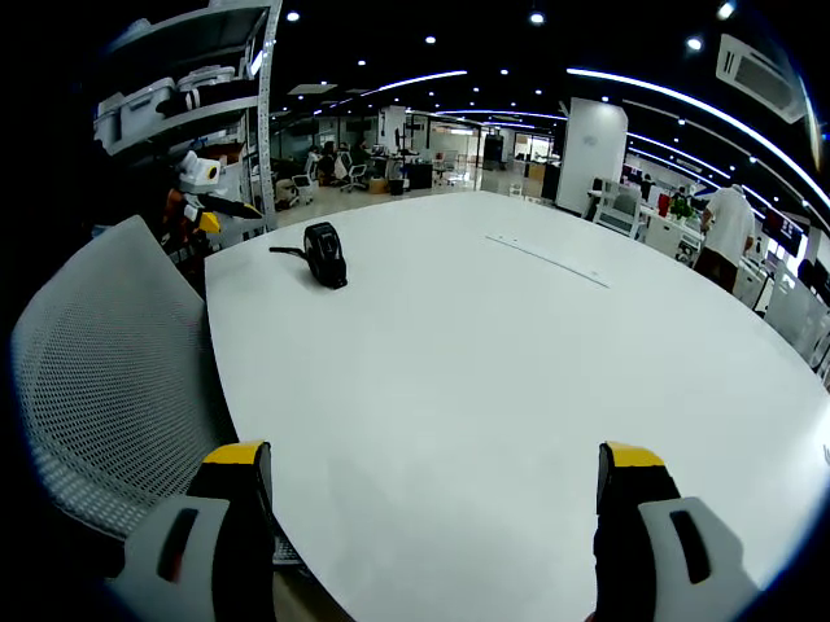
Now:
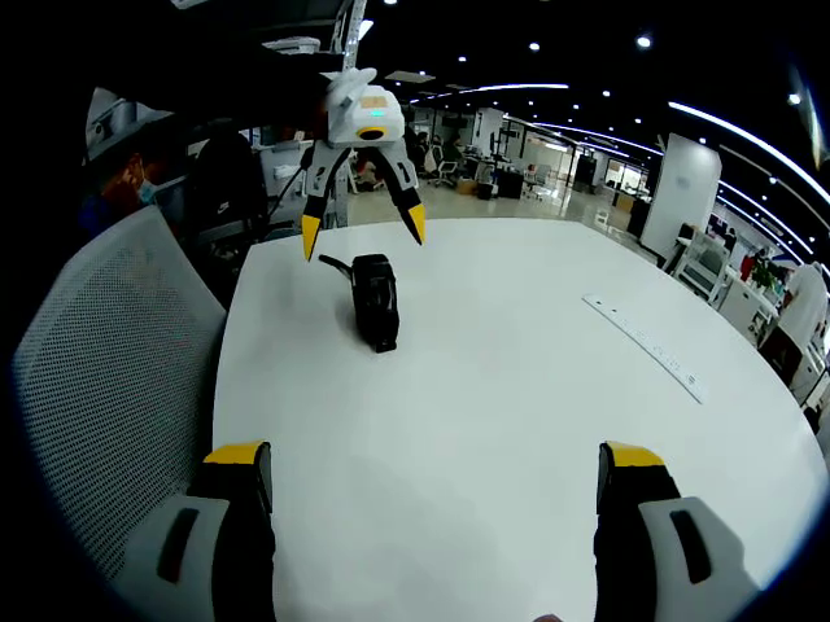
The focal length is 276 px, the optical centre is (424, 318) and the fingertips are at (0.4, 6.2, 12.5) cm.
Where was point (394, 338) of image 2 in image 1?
[345, 276]
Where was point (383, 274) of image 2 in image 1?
[329, 231]
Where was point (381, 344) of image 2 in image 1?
[337, 283]
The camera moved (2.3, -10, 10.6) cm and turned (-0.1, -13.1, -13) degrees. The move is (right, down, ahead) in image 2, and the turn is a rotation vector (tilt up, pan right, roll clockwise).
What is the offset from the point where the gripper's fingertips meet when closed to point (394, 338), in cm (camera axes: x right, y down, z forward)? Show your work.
Match in image 1: (345, 276)
Lens distortion: small
With the camera's turn undone = (345, 276) rotated by (0.1, 13.1, 13) degrees = (421, 268)
Shift in y = 268 − 338 = -70 px
Pixels from centre = 268 − 318 = -50 px
Depth = (focal length × move down − pixels from centre × move ahead) ÷ shift = (276 × (-10) − (-50) × 10.6) ÷ (-70) = (-2760 − (-530)) ÷ (-70) = -2230 ÷ (-70) = 31.9 cm
Right of the camera = (x − centre x) × depth ÷ focal length = (394 − 424) × 31.9 ÷ 276 = -3.5 cm
Down from the camera = (y − centre y) × depth ÷ focal length = (338 − 318) × 31.9 ÷ 276 = 2.3 cm
Offset = (right, down, depth) − fingertips = (-3.5, 2.3, 31.9) − (0.4, 6.2, 12.5) = (-3.9, -3.9, 19.4) cm
Would closing now pinch that exact spot? no
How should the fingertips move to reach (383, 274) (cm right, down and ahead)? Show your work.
Match in image 1: (329, 231)
Lens distortion: too large to triangulate
Estimated depth ≈ 29.5 cm
Right of the camera ≈ -4.5 cm
Down from the camera ≈ -4.8 cm
Offset = (right, down, depth) − fingertips = (-4.5, -4.8, 29.5) − (0.4, 6.2, 12.5) = (-4.9, -11.0, 17.0) cm
Would closing now pinch that exact spot? no
